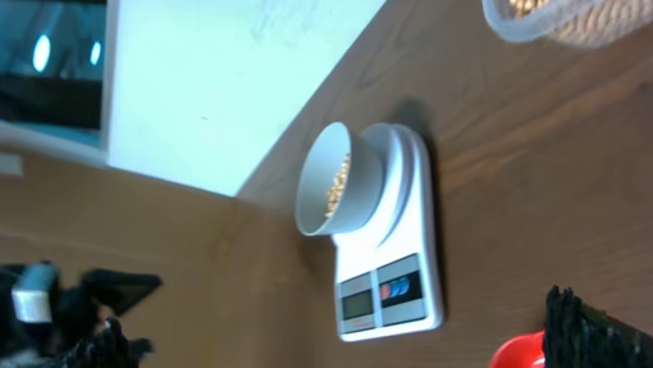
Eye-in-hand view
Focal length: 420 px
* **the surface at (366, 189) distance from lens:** 15.3 inches
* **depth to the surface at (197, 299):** 42.6 inches
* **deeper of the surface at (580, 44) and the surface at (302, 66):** the surface at (302, 66)
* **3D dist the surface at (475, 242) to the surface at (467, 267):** 0.8 inches
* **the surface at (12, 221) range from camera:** 37.7 inches
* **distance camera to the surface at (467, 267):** 13.0 inches
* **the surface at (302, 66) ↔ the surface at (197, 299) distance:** 26.9 inches
